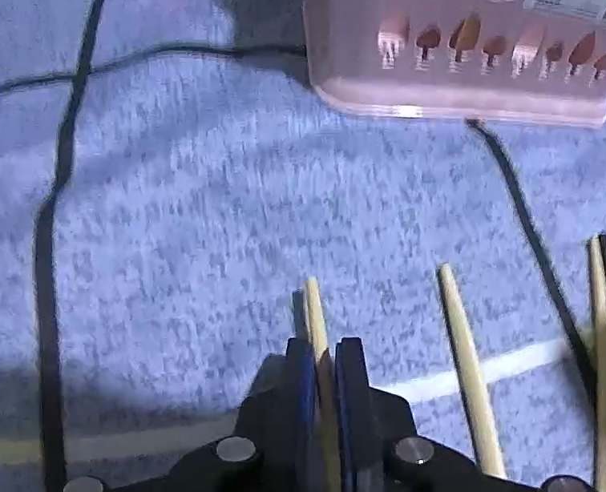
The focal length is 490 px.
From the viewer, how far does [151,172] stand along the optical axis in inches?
6.39

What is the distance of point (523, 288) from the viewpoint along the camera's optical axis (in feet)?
0.497

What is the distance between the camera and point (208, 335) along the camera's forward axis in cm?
13.7

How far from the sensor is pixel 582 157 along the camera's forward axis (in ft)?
0.606

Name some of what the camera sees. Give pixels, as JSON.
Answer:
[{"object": "pale chopstick", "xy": [325, 388]}]

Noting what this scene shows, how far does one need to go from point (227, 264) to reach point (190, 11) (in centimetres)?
14.2

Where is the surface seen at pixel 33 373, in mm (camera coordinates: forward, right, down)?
(125, -79, 38)

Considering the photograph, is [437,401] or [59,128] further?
[59,128]

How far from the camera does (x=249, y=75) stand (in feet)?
0.633

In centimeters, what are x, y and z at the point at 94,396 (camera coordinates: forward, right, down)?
(12.5, -5.8, 4.2)

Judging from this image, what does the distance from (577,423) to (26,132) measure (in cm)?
22.2

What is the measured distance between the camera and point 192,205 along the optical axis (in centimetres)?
15.7

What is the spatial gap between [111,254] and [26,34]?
14.9cm

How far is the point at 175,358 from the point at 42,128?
4.29 inches

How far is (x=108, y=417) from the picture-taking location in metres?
0.123

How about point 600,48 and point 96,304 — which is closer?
point 96,304

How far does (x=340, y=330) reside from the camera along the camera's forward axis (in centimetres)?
14.1

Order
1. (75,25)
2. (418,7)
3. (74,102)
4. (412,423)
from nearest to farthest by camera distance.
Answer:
(412,423), (418,7), (74,102), (75,25)
